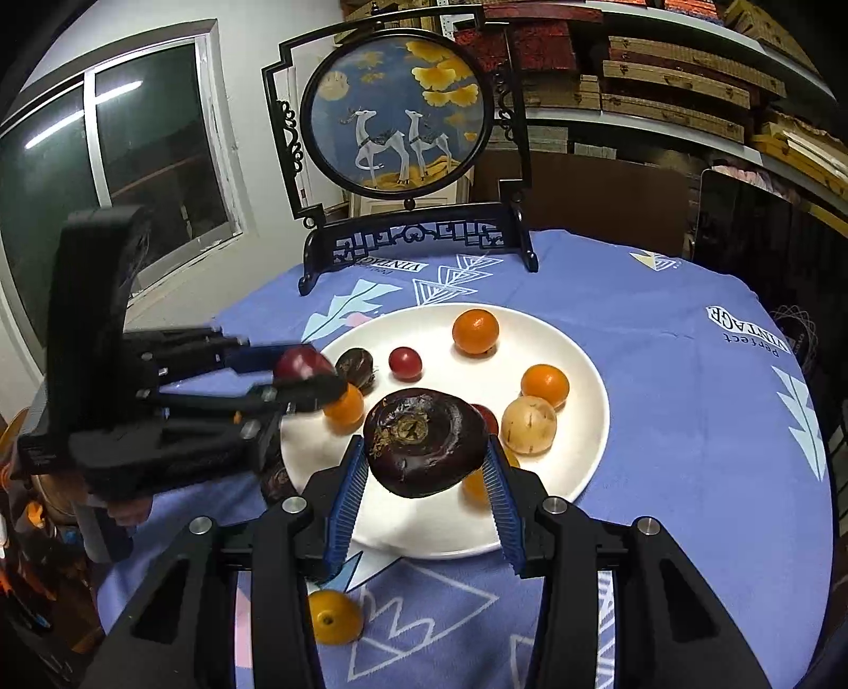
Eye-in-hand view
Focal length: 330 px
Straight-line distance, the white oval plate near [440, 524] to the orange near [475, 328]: 17.5 cm.
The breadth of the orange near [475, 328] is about 4.4 cm.
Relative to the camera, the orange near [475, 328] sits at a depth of 29.6 cm.
